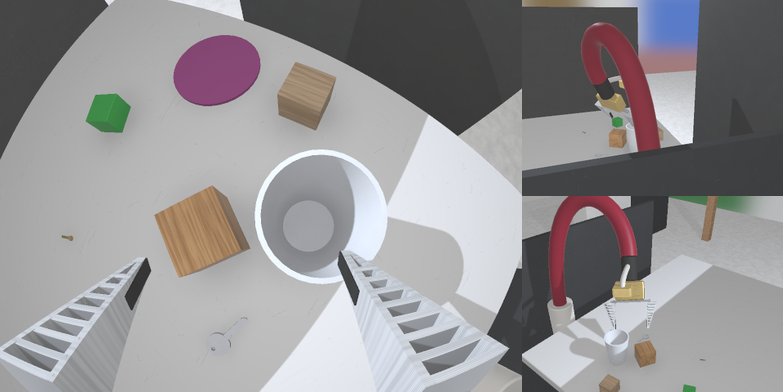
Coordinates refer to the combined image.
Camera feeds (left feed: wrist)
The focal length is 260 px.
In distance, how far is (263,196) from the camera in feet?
0.443

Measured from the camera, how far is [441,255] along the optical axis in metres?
0.202

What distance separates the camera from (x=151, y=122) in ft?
0.827

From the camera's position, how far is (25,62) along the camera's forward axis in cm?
31.6

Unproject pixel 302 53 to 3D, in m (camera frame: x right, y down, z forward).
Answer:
(0.045, -0.152, 0.251)

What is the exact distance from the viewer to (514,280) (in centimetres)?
33.6

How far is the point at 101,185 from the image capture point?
246 millimetres

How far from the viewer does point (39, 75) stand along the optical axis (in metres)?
0.362

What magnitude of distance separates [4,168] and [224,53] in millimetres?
381

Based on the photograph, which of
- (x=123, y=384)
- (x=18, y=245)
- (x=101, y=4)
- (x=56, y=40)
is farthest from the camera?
(x=101, y=4)

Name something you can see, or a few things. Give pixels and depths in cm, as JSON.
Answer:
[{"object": "coaster", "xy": [217, 70], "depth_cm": 25.1}, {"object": "cup", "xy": [319, 214], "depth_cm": 21.6}, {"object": "block", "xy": [201, 231], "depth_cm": 17.7}]

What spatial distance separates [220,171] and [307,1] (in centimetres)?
52.0

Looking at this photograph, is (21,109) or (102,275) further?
(21,109)

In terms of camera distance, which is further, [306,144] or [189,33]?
[189,33]

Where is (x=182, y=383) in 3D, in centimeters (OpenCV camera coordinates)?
(-7.6, 18.1, 20.2)

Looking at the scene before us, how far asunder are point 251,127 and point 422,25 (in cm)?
43.7

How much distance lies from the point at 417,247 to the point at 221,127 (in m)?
0.213

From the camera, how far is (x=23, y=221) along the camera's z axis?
25.1cm
